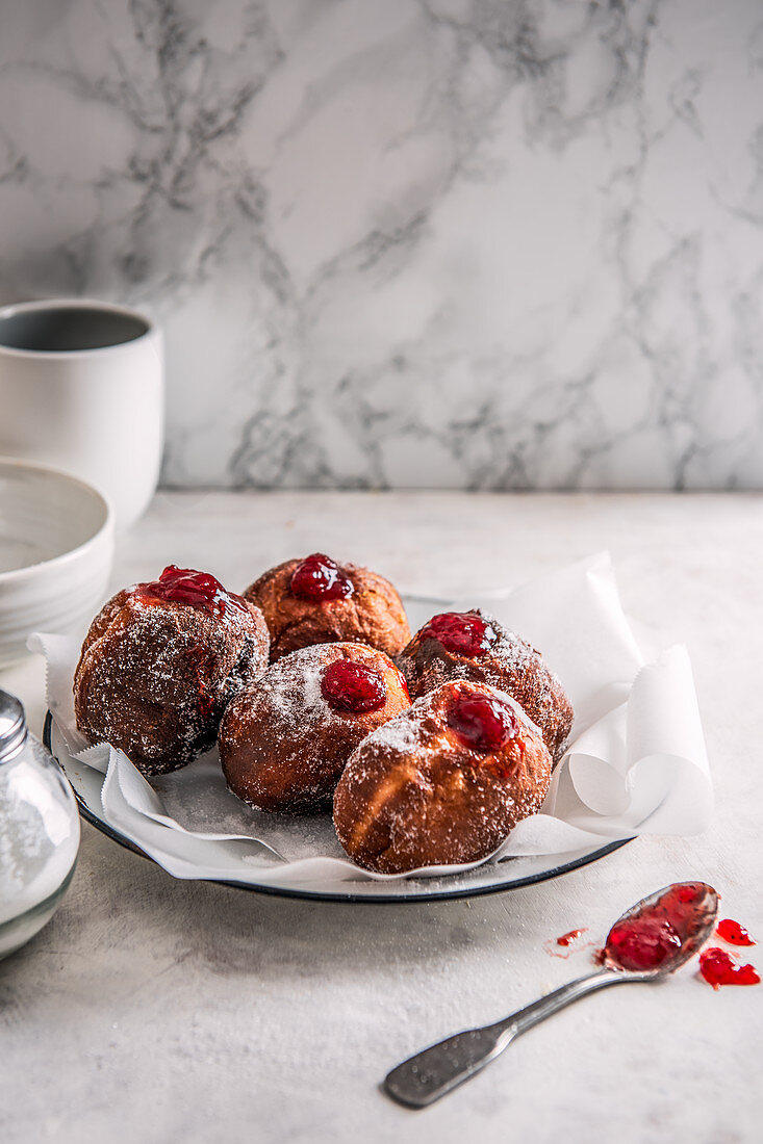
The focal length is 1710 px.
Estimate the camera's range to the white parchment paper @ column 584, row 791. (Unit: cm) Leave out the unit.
63.7
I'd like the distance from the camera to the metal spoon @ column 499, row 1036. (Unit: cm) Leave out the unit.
53.8
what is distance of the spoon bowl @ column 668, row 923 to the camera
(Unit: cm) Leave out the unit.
59.3
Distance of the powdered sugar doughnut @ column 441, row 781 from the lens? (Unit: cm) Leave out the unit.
58.7
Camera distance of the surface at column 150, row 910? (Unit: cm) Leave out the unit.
60.2
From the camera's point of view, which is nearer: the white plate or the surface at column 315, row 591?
white plate
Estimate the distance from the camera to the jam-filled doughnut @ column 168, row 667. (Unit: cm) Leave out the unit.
64.2
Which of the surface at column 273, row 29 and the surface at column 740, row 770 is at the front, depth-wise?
surface at column 740, row 770
